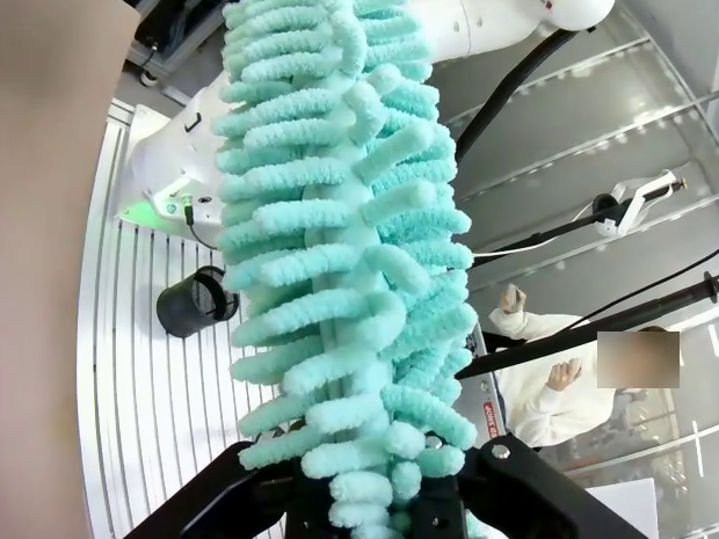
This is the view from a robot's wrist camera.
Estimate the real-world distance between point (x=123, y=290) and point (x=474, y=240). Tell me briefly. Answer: roughly 1.98 meters
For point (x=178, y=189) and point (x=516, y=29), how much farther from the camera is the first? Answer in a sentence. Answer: Point (x=178, y=189) is 0.11 meters farther back.
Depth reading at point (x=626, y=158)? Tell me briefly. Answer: 1.85 meters.
